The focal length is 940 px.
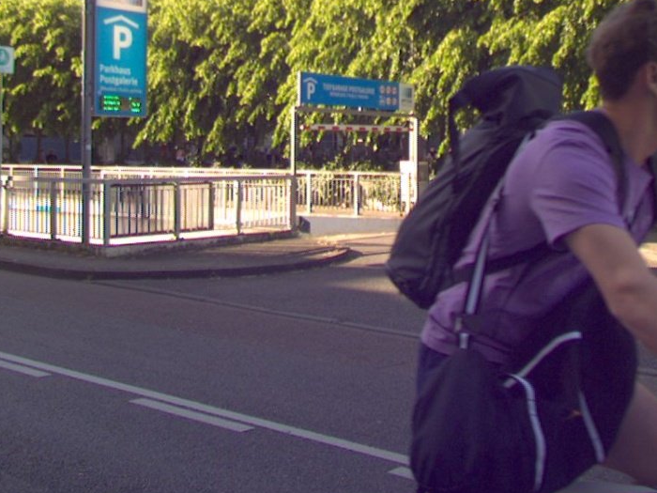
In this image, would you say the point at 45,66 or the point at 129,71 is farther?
the point at 45,66

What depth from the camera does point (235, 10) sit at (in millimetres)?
27662

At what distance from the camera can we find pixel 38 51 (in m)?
32.7

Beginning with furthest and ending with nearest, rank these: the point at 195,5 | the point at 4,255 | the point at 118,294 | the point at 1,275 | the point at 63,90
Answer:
1. the point at 63,90
2. the point at 195,5
3. the point at 4,255
4. the point at 1,275
5. the point at 118,294

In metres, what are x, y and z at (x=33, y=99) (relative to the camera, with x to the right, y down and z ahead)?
(-10.62, -5.14, 33.19)

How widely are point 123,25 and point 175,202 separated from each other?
279 cm

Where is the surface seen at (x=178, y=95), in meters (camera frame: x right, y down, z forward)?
(-4.60, -4.51, 28.34)

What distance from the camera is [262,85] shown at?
2595 centimetres

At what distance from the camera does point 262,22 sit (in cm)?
2617

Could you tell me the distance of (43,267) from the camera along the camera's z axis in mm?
12842

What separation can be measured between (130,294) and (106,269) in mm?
1426

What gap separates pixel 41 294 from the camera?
11.0 m

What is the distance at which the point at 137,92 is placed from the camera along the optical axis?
14538 mm

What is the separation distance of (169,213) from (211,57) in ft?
47.8

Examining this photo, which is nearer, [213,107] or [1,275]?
[1,275]

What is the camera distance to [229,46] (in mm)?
28081

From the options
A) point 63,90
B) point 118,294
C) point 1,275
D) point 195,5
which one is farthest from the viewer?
point 63,90

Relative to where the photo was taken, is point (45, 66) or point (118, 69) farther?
point (45, 66)

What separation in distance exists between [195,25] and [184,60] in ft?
3.79

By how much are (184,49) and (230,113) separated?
111 inches

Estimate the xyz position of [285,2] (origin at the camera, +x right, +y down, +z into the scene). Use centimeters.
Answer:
(-124, -682, 2630)

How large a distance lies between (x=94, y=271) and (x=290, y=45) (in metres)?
15.3

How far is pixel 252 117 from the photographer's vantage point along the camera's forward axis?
27.0 metres
